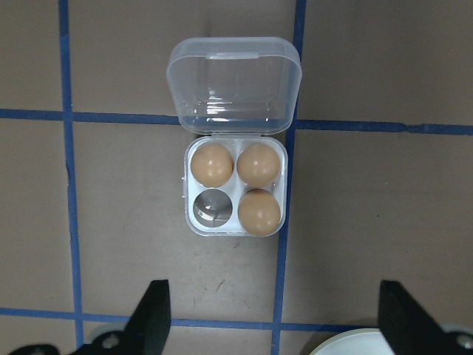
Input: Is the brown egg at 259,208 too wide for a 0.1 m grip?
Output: nope
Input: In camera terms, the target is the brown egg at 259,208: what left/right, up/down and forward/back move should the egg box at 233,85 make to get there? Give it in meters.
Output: 0.024 m right; 0.124 m down; 0.035 m back
